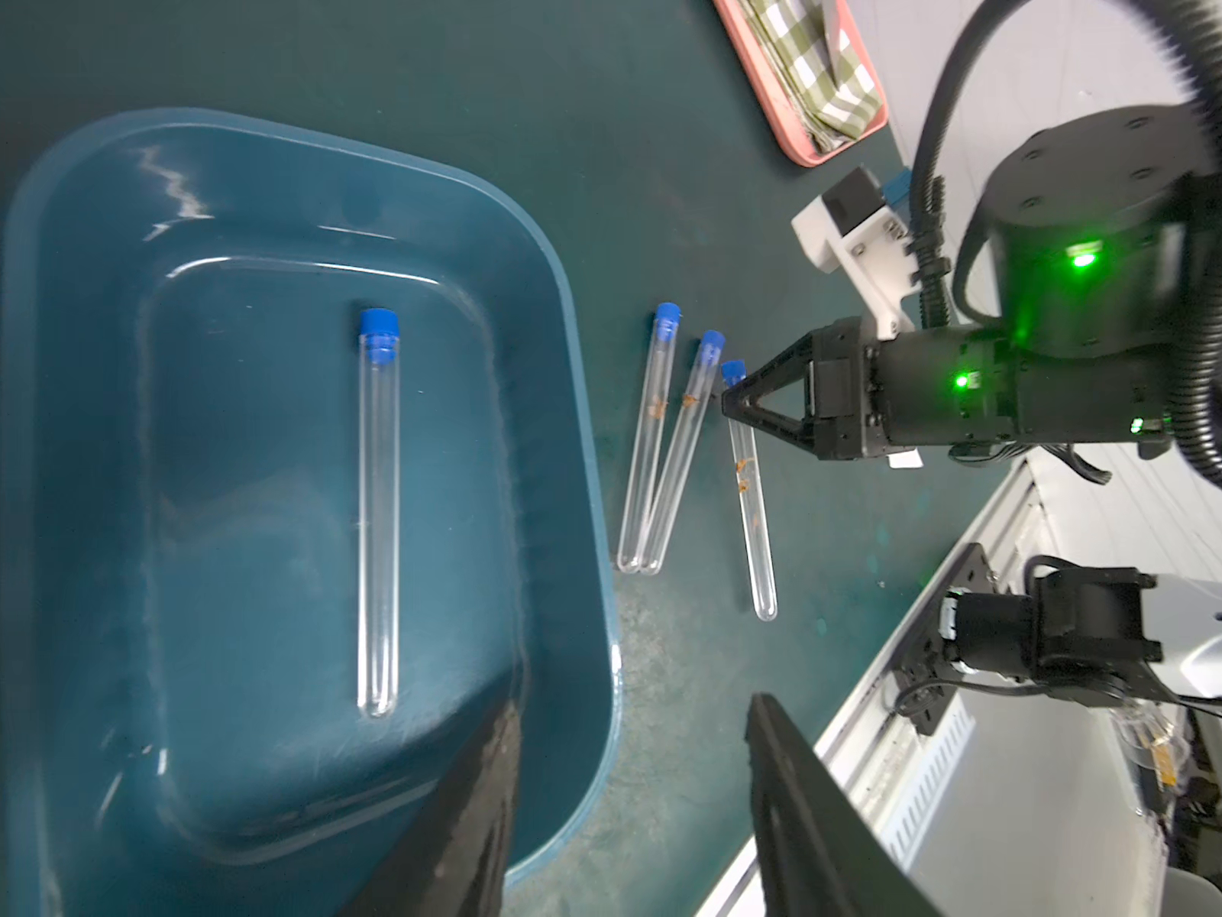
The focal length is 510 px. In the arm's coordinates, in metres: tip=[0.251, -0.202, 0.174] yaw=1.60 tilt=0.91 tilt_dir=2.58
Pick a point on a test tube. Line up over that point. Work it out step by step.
Test tube: at (668, 316)
Going straight down, the gripper lands at: (418, 647)
Error right in the picture ≈ 0.130 m
Error up in the picture ≈ 0.178 m
Picture right, in the arm's axes = (cos(yaw), sin(yaw)) = (cos(1.60), sin(1.60)) = (-0.029, 1.000)
Picture up, in the arm's axes = (-sin(yaw), cos(yaw)) = (-1.000, -0.029)
Move = error right · picture right + error up · picture up = 0.130 · (-0.029, 1.000) + 0.178 · (-1.000, -0.029) = (-0.182, 0.125) m
New position = tip + move = (0.251, -0.202) + (-0.182, 0.125) = (0.069, -0.077) m
Length of the move = √((-0.182)² + 0.125²) = 0.221 m
Lined up before the move (within 0.02 m)? 0.221 ≥ 0.02, so no
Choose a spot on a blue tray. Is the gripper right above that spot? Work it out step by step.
Blue tray: at (205, 237)
Going straight down, the gripper lands at: (418, 647)
Error right in the picture ≈ -0.094 m
Error up in the picture ≈ 0.145 m
Picture right, in the arm's axes = (cos(yaw), sin(yaw)) = (cos(1.60), sin(1.60)) = (-0.029, 1.000)
Picture up, in the arm's axes = (-sin(yaw), cos(yaw)) = (-1.000, -0.029)
Move = error right · picture right + error up · picture up = -0.094 · (-0.029, 1.000) + 0.145 · (-1.000, -0.029) = (-0.142, -0.098) m
New position = tip + move = (0.251, -0.202) + (-0.142, -0.098) = (0.109, -0.300) m
Length of the move = √((-0.142)² + (-0.098)²) = 0.173 m
Lined up (within 0.02 m)? 0.173 ≥ 0.02, so no
